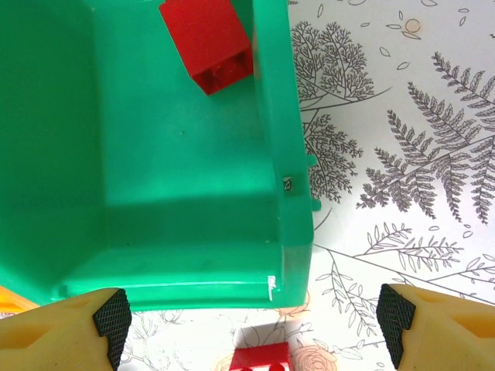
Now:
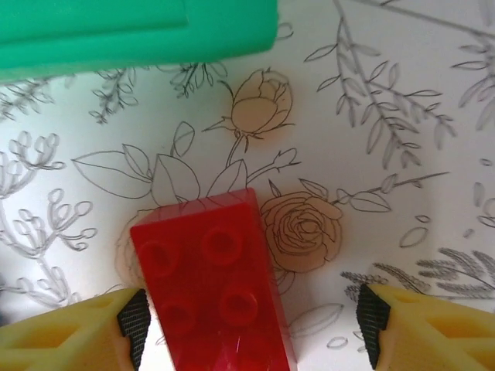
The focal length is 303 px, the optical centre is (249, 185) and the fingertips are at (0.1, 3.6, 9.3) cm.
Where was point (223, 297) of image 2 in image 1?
out of view
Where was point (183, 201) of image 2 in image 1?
[250, 347]
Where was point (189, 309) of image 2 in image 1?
out of view
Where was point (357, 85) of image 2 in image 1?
[342, 293]
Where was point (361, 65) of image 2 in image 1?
[343, 284]
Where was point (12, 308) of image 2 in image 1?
out of view
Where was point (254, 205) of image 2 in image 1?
[288, 351]
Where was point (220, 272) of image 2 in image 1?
out of view
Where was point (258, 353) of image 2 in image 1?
out of view
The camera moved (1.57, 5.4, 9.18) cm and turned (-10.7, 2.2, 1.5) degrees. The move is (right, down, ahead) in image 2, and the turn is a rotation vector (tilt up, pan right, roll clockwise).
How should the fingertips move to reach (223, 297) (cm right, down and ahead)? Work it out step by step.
Match in image 1: out of view, so can't triangulate
Depth by eye ≈ 7.6 cm
Right of the camera = (x - centre x) * depth / focal length = (223 - 249) * 7.6 / 303 = -0.7 cm
Down from the camera = (y - centre y) * depth / focal length = (297 - 185) * 7.6 / 303 = 2.8 cm
From the fingertips = (right, down, depth) - fingertips = (-0.7, 2.8, 7.6) - (0.1, 3.6, 9.3) = (-0.8, -0.8, -1.7) cm
Between the fingers? maybe
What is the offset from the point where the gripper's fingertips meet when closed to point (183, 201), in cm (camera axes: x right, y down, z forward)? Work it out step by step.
Match in image 1: (250, 347)
Lens distortion: small
Without the rotation = (250, 347) rotated by (10.7, -2.2, -1.5) degrees = (242, 280)
Parallax in y = 280 - 201 = 79 px
Pixels from centre = 280 - 185 = 95 px
Depth = (focal length * move down - pixels from centre * move ahead) / parallax = (303 * 5.4 - 95 * 9.18) / 79 = (1636.2 - 872.1) / 79 = 764.1 / 79 = 9.7 cm
Right of the camera = (x - centre x) * depth / focal length = (183 - 249) * 9.7 / 303 = -2.1 cm
Down from the camera = (y - centre y) * depth / focal length = (201 - 185) * 9.7 / 303 = 0.5 cm
From the fingertips = (right, down, depth) - fingertips = (-2.1, 0.5, 9.7) - (0.1, 3.6, 9.3) = (-2.2, -3.1, 0.4) cm
Between the fingers? no
